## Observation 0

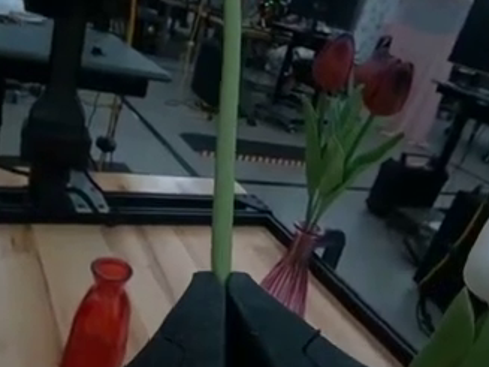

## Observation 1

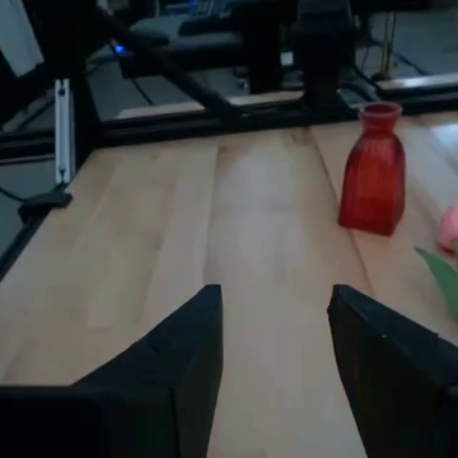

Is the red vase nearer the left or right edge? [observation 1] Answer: Right.
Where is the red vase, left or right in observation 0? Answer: Left.
